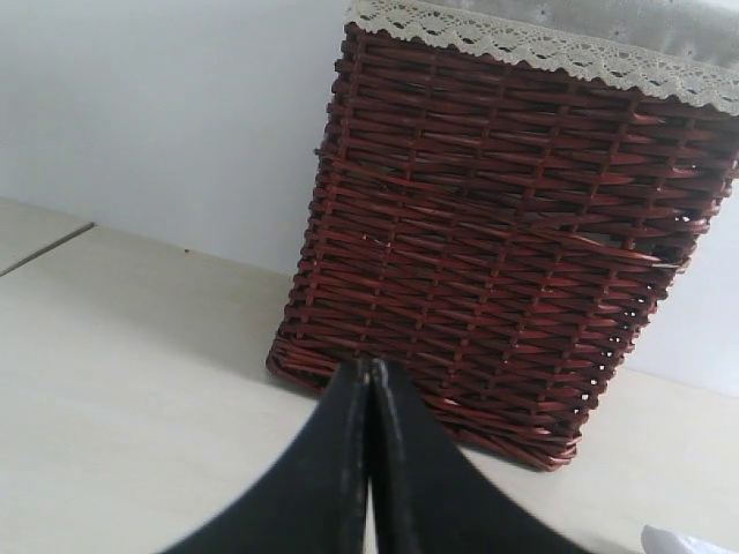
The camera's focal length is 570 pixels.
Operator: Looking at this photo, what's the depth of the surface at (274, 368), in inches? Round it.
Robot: 19 inches
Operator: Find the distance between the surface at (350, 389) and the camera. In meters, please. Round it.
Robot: 0.10 meters
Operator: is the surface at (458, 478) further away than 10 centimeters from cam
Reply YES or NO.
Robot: NO
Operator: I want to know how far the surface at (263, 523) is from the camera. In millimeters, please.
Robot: 63 millimeters
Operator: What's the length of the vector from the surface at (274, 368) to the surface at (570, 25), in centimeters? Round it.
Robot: 34 centimeters
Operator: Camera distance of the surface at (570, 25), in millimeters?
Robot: 352 millimeters
